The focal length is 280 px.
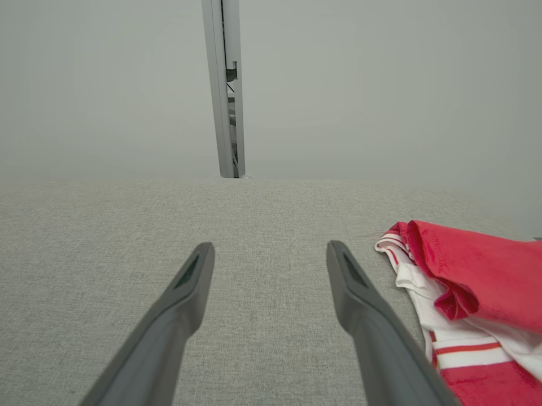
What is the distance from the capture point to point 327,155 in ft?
2.225

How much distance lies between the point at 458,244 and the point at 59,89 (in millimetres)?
778

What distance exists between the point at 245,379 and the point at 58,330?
0.453 ft

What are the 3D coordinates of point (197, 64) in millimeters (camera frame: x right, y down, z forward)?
(-154, -292, 577)

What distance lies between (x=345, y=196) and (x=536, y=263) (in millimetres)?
203

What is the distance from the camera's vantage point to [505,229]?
339mm

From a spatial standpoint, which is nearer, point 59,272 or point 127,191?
point 59,272

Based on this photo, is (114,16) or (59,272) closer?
(59,272)

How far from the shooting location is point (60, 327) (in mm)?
193

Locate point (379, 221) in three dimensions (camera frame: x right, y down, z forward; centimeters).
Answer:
(12.7, 2.2, 33.0)

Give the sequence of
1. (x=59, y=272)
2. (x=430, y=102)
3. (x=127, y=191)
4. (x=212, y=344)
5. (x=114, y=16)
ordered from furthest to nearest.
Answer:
(x=430, y=102) → (x=114, y=16) → (x=127, y=191) → (x=59, y=272) → (x=212, y=344)

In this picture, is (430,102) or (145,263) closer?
(145,263)

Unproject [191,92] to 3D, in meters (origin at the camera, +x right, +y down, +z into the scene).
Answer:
(-0.175, -0.243, 0.604)

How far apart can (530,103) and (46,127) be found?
111.4 centimetres

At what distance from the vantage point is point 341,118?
63.2 cm

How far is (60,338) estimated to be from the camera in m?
0.186

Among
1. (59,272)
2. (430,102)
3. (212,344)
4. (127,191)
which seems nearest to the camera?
(212,344)

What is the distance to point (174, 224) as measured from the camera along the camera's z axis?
304 mm

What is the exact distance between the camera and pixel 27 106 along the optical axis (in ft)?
1.998

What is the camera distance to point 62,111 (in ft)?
2.026

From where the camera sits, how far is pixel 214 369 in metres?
0.175

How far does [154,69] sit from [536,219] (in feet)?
3.491

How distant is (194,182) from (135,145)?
0.352 metres
